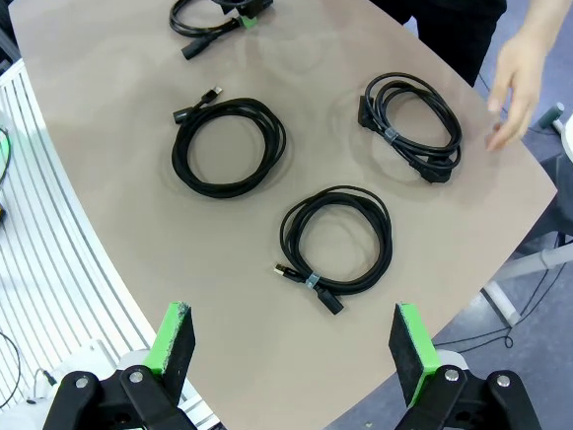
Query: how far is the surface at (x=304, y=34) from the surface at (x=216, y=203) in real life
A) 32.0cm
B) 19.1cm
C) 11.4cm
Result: A
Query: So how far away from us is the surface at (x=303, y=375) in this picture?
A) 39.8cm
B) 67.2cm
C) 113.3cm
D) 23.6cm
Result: A
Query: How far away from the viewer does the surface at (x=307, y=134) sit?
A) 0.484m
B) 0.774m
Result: A
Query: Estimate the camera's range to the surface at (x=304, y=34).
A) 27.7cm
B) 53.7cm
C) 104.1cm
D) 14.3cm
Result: B
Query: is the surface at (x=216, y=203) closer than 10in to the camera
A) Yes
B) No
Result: B
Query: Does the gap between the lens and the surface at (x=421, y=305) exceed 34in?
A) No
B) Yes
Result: A
